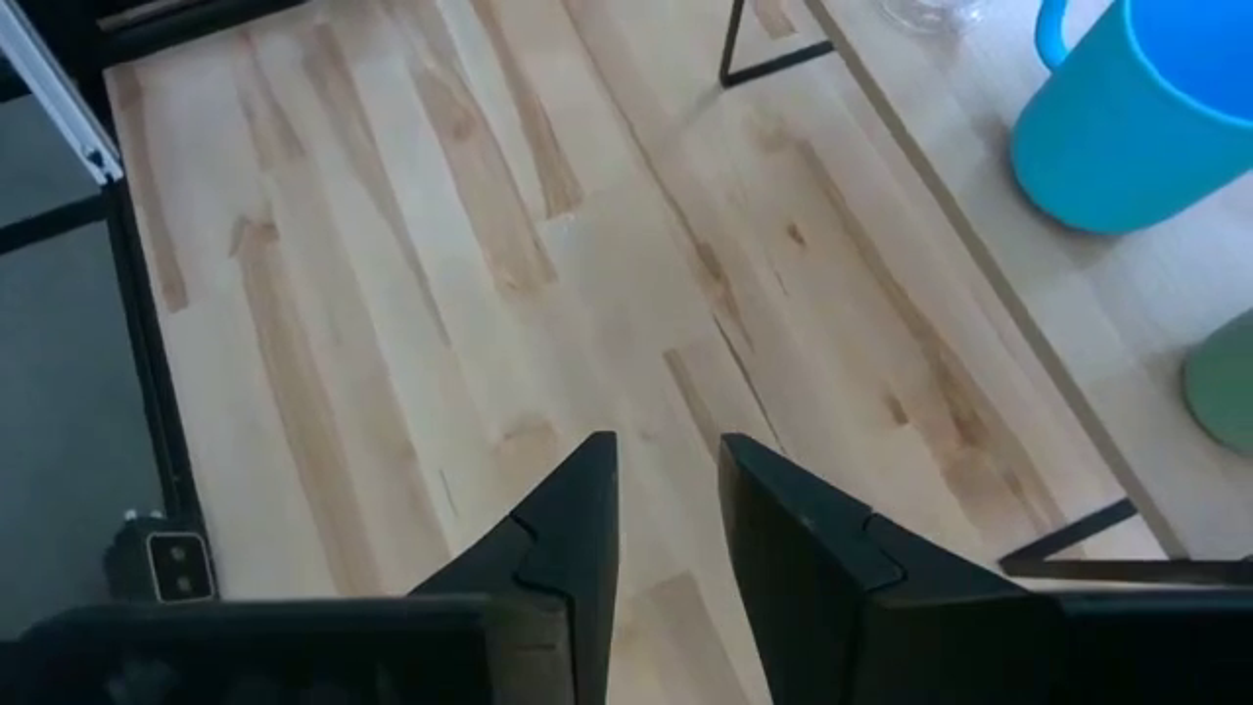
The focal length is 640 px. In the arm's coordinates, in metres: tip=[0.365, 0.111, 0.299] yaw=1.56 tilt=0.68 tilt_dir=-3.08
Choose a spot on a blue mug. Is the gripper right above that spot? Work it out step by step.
Blue mug: pixel (1132, 130)
Going straight down, the gripper lands at: (664, 535)
Gap right in the image ≈ 0.177 m
Gap up in the image ≈ 0.140 m
Image right, in the arm's axes = (cos(yaw), sin(yaw)) = (cos(1.56), sin(1.56)) = (0.011, 1.000)
Image up, in the arm's axes = (-sin(yaw), cos(yaw)) = (-1.000, 0.011)
Move = gap right × image right + gap up × image up = 0.177 × (0.011, 1.000) + 0.140 × (-1.000, 0.011) = (-0.138, 0.179) m
Goal = tip + move = (0.365, 0.111) + (-0.138, 0.179) = (0.227, 0.290) m
Length of the move = √((-0.138)² + 0.179²) = 0.226 m
Lined up (within 0.02 m)? 0.226 ≥ 0.02, so no
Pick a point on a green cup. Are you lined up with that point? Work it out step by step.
Green cup: pixel (1220, 361)
Going straight down, the gripper lands at: (664, 535)
Gap right in the image ≈ 0.223 m
Gap up in the image ≈ 0.061 m
Image right, in the arm's axes = (cos(yaw), sin(yaw)) = (cos(1.56), sin(1.56)) = (0.011, 1.000)
Image up, in the arm's axes = (-sin(yaw), cos(yaw)) = (-1.000, 0.011)
Move = gap right × image right + gap up × image up = 0.223 × (0.011, 1.000) + 0.061 × (-1.000, 0.011) = (-0.059, 0.224) m
Goal = tip + move = (0.365, 0.111) + (-0.059, 0.224) = (0.306, 0.335) m
Length of the move = √((-0.059)² + 0.224²) = 0.232 m
Lined up (within 0.02 m)? 0.232 ≥ 0.02, so no
